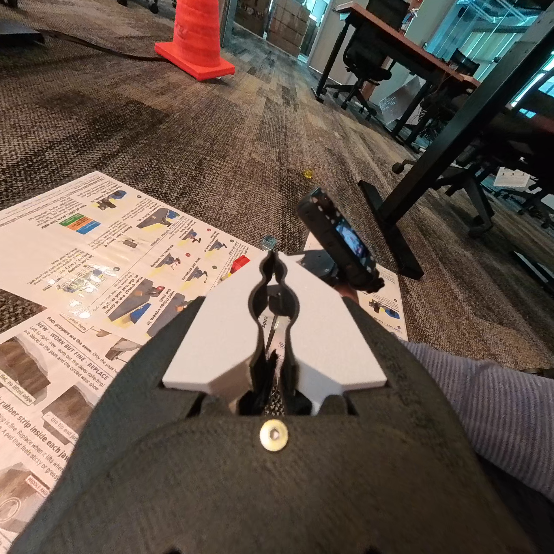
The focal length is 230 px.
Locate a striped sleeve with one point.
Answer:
[479, 404]

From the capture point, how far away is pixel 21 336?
10.11 inches

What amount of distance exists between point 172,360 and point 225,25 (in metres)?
3.012

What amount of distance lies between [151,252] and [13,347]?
20.1 cm

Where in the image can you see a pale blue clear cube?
(269, 242)

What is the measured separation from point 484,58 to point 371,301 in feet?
25.189

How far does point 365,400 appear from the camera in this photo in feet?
0.199

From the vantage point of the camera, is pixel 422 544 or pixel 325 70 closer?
pixel 422 544

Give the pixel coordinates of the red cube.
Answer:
[241, 263]

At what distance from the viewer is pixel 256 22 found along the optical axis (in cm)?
468.7

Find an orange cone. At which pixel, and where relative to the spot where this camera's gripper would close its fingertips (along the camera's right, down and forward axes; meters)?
[194, 39], offset (-0.386, -1.103, 0.940)

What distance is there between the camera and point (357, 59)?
8.285 ft

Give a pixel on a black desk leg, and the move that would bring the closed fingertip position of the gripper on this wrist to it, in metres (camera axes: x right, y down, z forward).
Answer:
(411, 187), offset (0.429, -0.269, 0.590)

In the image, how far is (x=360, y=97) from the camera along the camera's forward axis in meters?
2.802

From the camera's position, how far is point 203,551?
0.120 ft

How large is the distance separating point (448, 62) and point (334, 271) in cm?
469.7

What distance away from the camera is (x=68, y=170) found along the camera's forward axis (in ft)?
1.447

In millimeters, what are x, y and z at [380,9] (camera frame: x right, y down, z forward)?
(1112, -2880, 2499)

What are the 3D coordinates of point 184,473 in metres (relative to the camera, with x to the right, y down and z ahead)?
(-0.018, 0.038, 0.045)

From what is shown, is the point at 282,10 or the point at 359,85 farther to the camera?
the point at 282,10

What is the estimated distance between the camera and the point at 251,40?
11.771ft

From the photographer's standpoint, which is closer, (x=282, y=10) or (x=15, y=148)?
(x=15, y=148)
